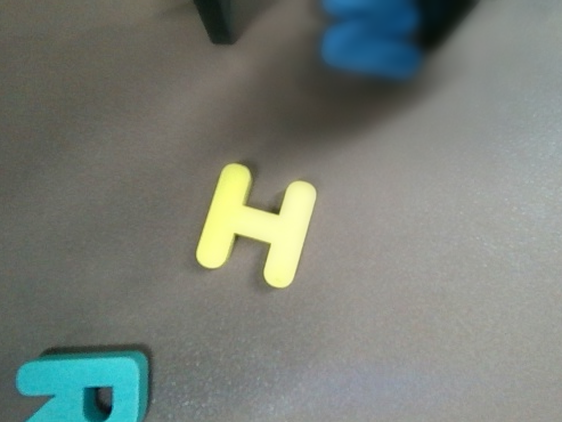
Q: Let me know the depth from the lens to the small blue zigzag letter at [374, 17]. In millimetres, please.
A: Approximately 138 mm
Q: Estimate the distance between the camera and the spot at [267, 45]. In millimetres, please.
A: Approximately 145 mm
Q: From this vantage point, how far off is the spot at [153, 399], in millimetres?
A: Approximately 131 mm
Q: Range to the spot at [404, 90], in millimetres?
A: Approximately 141 mm
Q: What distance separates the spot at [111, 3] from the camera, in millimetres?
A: Approximately 148 mm
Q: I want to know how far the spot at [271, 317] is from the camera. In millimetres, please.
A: Approximately 133 mm
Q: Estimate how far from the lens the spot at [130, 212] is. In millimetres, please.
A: Approximately 139 mm
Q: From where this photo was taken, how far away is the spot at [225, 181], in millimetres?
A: Approximately 132 mm
